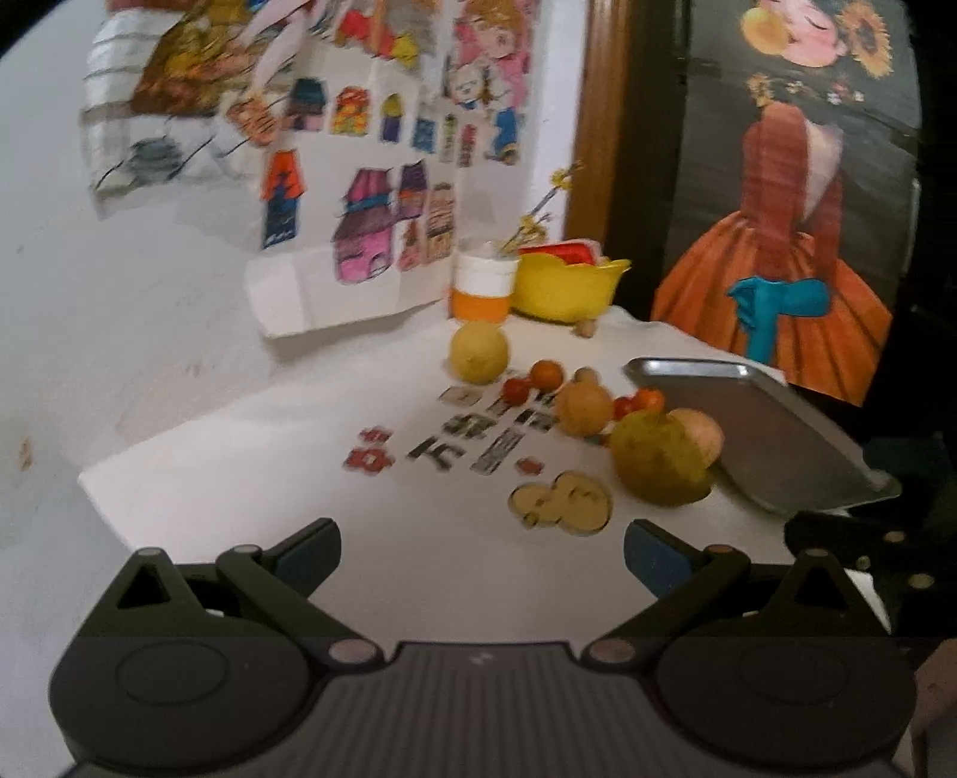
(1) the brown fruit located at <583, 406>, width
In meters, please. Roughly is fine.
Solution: Around 0.04 meters.
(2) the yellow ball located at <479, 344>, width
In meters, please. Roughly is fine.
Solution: Around 0.05 meters.
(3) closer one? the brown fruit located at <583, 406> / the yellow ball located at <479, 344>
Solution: The brown fruit.
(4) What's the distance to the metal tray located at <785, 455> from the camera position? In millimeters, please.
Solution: Around 340 millimeters.
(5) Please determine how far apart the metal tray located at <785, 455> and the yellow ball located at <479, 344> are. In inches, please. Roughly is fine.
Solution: Around 12 inches.
